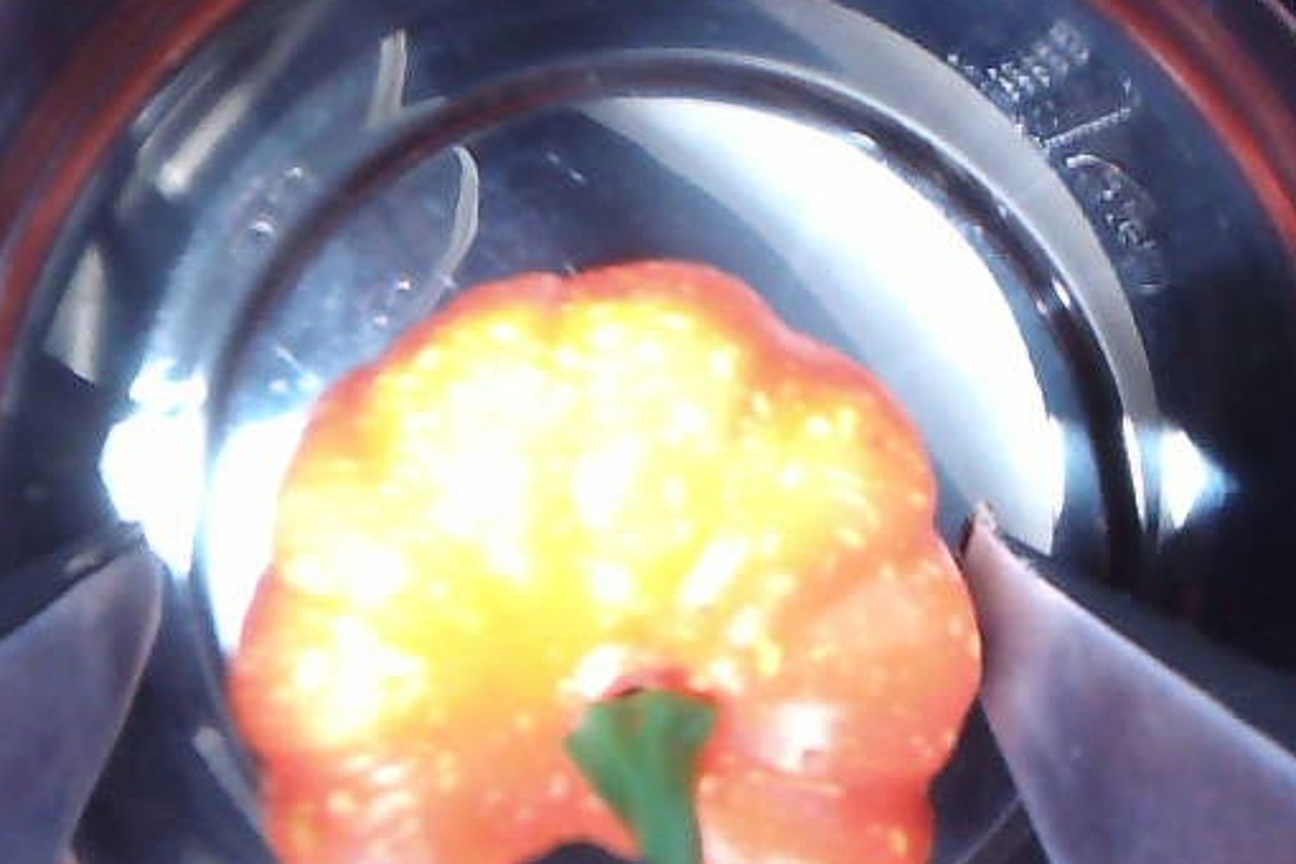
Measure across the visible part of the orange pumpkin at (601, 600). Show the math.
Physical size ≈ 6.5 cm
Opposite edges: (250, 600), (972, 600)
Size in the image = 972 - 250 = 722 px
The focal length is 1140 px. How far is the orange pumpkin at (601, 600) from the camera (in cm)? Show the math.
Depth = focal length × physical size / size in the image = 1140 × 6.5 / 722 = 10.3 cm
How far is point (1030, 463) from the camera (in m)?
0.157
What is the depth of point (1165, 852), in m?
0.086
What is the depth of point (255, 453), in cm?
14.9
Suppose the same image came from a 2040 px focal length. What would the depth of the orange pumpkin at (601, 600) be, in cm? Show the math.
Depth = focal length × physical size / size in the image = 2040 × 6.5 / 722 = 18.4 cm
